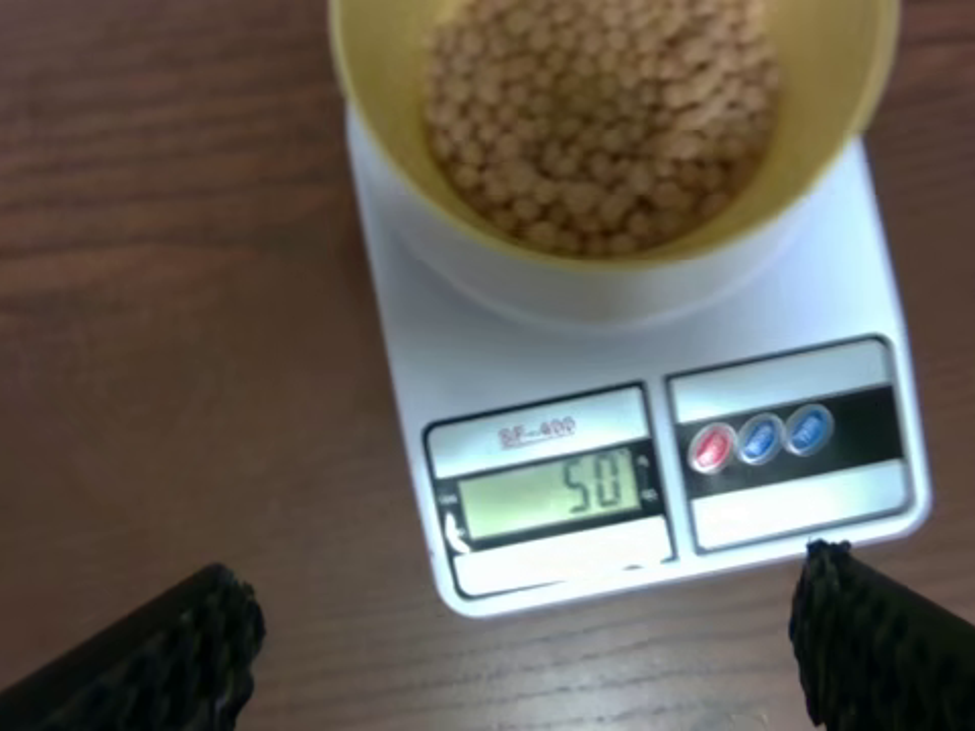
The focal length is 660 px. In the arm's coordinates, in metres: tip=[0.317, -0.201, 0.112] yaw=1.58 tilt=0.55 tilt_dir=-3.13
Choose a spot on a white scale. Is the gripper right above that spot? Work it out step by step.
White scale: pixel (642, 457)
Where the gripper would land: (523, 512)
Gap right in the picture ≈ 0.036 m
Gap up in the picture ≈ 0.017 m
Picture right, in the arm's axes = (cos(yaw), sin(yaw)) = (cos(1.58), sin(1.58)) = (-0.009, 1.000)
Picture up, in the arm's axes = (-sin(yaw), cos(yaw)) = (-1.000, -0.009)
Move = gap right · picture right + gap up · picture up = 0.036 · (-0.009, 1.000) + 0.017 · (-1.000, -0.009) = (-0.017, 0.036) m
Target = tip + move = (0.317, -0.201) + (-0.017, 0.036) = (0.300, -0.165) m
Distance to move = √((-0.017)² + 0.036²) = 0.040 m
Lined up (within 0.02 m)? 0.040 ≥ 0.02, so no
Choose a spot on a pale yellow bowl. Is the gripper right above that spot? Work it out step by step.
Pale yellow bowl: pixel (831, 33)
Where the gripper would land: (523, 512)
Gap right in the picture ≈ 0.072 m
Gap up in the picture ≈ 0.117 m
Picture right, in the arm's axes = (cos(yaw), sin(yaw)) = (cos(1.58), sin(1.58)) = (-0.009, 1.000)
Picture up, in the arm's axes = (-sin(yaw), cos(yaw)) = (-1.000, -0.009)
Move = gap right · picture right + gap up · picture up = 0.072 · (-0.009, 1.000) + 0.117 · (-1.000, -0.009) = (-0.118, 0.071) m
Target = tip + move = (0.317, -0.201) + (-0.118, 0.071) = (0.199, -0.130) m
Distance to move = √((-0.118)² + 0.071²) = 0.138 m
Lined up (within 0.02 m)? 0.138 ≥ 0.02, so no
